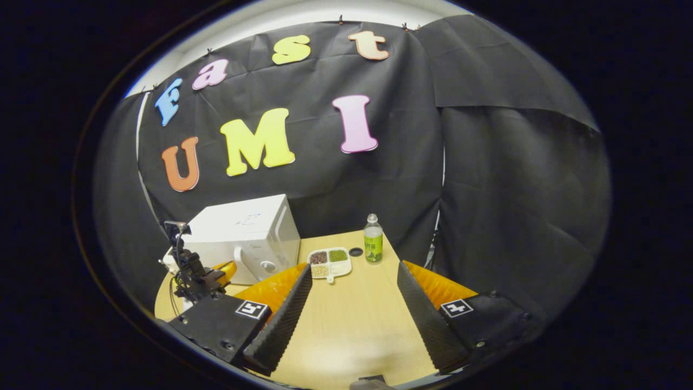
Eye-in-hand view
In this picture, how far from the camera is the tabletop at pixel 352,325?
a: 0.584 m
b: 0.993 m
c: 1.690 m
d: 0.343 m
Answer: d
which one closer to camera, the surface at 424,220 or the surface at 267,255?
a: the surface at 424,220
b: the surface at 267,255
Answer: b
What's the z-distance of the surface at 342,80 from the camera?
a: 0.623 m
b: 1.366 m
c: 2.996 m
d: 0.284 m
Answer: a
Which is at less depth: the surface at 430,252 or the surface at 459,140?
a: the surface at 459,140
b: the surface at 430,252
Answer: a
